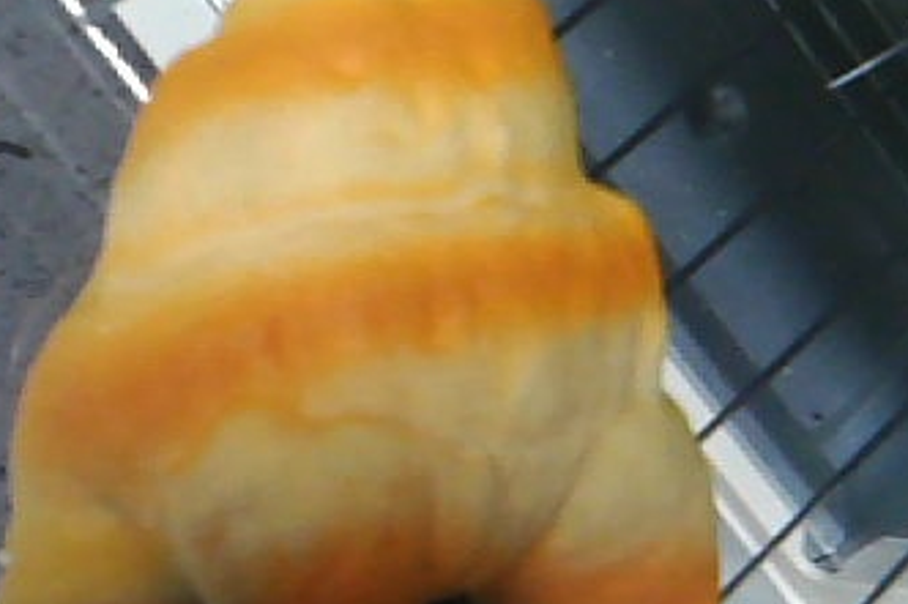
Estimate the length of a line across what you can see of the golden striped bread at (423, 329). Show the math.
Real size: about 5.6 cm
Edges: (50, 337), (665, 324)
Size in the image = sqrt((665 - 50)^2 + (337 - 324)^2) = 615 px
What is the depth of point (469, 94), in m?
0.116
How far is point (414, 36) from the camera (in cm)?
11.6
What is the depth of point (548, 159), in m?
0.120
